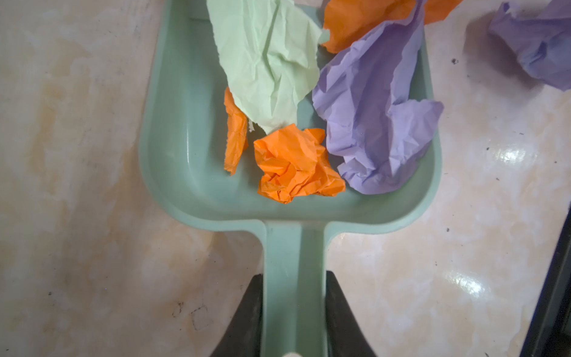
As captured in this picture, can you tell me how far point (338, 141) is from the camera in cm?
11.3

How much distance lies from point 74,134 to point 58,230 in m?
0.054

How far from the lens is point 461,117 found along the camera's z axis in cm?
13.5

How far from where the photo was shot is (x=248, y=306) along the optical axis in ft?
0.246

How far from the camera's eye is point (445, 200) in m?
0.139

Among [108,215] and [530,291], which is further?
[530,291]

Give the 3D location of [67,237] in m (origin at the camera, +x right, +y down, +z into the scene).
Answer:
(-0.130, 0.033, 0.126)

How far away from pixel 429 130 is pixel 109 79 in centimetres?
17.8

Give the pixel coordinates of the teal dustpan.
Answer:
(171, 155)

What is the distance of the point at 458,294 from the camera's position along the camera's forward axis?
14.4cm

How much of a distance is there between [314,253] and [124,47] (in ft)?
0.497

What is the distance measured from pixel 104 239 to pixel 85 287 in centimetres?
3.0

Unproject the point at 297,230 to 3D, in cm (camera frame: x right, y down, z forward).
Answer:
(0.5, 2.0, 8.6)

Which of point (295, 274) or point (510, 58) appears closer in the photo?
point (295, 274)

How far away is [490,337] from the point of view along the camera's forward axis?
0.148 meters

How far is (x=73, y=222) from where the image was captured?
12.6cm

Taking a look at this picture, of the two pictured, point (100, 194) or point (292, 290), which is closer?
point (292, 290)

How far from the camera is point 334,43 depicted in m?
0.117
